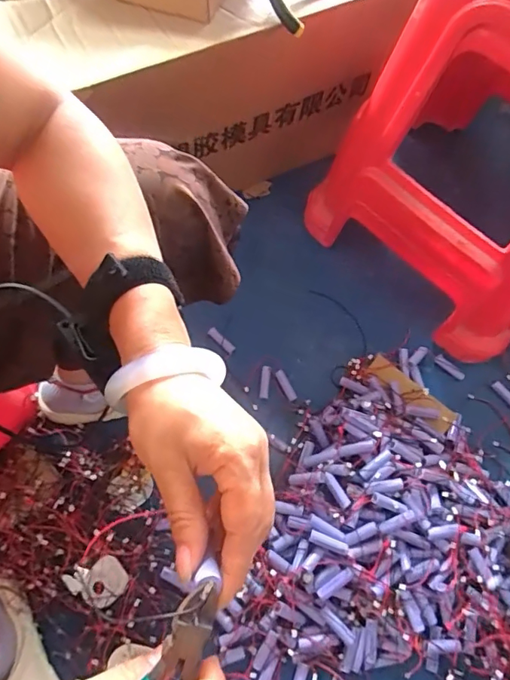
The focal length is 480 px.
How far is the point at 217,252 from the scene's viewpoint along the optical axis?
412 millimetres

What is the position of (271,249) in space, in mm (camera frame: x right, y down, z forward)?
(29, -159, 823)

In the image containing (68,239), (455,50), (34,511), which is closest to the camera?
(68,239)

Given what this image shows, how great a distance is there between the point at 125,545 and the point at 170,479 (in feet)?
1.468

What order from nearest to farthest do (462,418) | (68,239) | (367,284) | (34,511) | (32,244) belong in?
1. (68,239)
2. (32,244)
3. (34,511)
4. (462,418)
5. (367,284)

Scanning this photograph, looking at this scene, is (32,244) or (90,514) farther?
(90,514)

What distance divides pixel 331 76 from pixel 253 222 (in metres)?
0.260

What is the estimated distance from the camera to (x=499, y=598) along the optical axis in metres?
0.640

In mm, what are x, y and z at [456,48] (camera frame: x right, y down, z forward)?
(209, -303, 480)

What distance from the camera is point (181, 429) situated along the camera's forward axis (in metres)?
0.258

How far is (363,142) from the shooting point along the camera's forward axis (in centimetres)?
64.8

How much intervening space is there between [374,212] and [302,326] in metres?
0.214

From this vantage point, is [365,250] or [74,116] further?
[365,250]

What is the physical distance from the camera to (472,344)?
0.739 m

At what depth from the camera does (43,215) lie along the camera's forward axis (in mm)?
329

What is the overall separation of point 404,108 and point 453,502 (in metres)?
0.512

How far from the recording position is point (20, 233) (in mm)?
378

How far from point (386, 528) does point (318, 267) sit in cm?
41.8

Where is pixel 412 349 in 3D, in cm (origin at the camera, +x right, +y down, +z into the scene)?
(25.1, 1.3, 76.6)

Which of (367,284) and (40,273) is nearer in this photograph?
(40,273)

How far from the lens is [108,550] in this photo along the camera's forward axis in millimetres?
638

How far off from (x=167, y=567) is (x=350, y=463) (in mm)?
274

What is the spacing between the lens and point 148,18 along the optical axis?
1.857 ft
